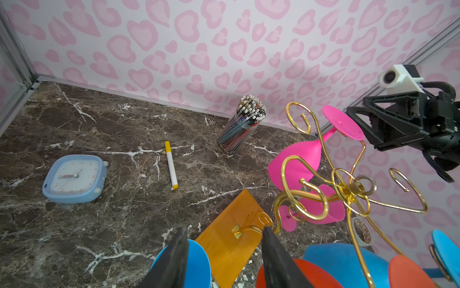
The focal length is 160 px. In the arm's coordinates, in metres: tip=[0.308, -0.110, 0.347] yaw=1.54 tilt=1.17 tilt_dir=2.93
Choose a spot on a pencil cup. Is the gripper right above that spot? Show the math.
Pencil cup: at (250, 113)
Going straight down, the gripper lands at: (159, 268)
Error right in the image ~ 0.144 m
Error up in the image ~ 0.315 m
Image right, in the arm's axes = (cos(yaw), sin(yaw)) = (cos(1.54), sin(1.54)) = (0.031, 1.000)
Image up, in the arm's axes = (-sin(yaw), cos(yaw)) = (-1.000, 0.031)
Move = error right * image right + error up * image up = 0.144 * (0.031, 1.000) + 0.315 * (-1.000, 0.031) = (-0.311, 0.154) m
Target = tip + move = (0.308, -0.110) + (-0.311, 0.154) = (-0.003, 0.044) m
Length of the move = sqrt((-0.311)**2 + 0.154**2) = 0.347 m
Lined up (within 0.02 m)? 0.347 >= 0.02, so no
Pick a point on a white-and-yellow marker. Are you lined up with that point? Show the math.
White-and-yellow marker: at (166, 143)
Going straight down, the gripper lands at: (159, 268)
Error right in the image ~ -0.046 m (measured in the arm's xy plane; from this camera angle, the point appears right of the landing spot)
Error up in the image ~ 0.284 m
Image right, in the arm's axes = (cos(yaw), sin(yaw)) = (cos(1.54), sin(1.54)) = (0.031, 1.000)
Image up, in the arm's axes = (-sin(yaw), cos(yaw)) = (-1.000, 0.031)
Move = error right * image right + error up * image up = -0.046 * (0.031, 1.000) + 0.284 * (-1.000, 0.031) = (-0.285, -0.037) m
Target = tip + move = (0.308, -0.110) + (-0.285, -0.037) = (0.023, -0.147) m
Length of the move = sqrt((-0.285)**2 + (-0.037)**2) = 0.287 m
Lined up (within 0.02 m)? 0.287 >= 0.02, so no
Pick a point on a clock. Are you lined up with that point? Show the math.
Clock: at (77, 174)
Going straight down, the gripper lands at: (159, 268)
Error right in the image ~ -0.200 m
Error up in the image ~ 0.145 m
Image right, in the arm's axes = (cos(yaw), sin(yaw)) = (cos(1.54), sin(1.54)) = (0.031, 1.000)
Image up, in the arm's axes = (-sin(yaw), cos(yaw)) = (-1.000, 0.031)
Move = error right * image right + error up * image up = -0.200 * (0.031, 1.000) + 0.145 * (-1.000, 0.031) = (-0.151, -0.196) m
Target = tip + move = (0.308, -0.110) + (-0.151, -0.196) = (0.157, -0.306) m
Length of the move = sqrt((-0.151)**2 + (-0.196)**2) = 0.247 m
Lined up (within 0.02 m)? 0.247 >= 0.02, so no
